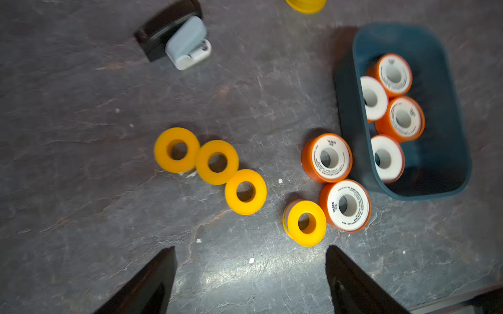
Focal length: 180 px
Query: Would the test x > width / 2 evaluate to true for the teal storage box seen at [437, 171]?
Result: yes
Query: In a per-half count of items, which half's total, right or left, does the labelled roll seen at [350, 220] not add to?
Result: left
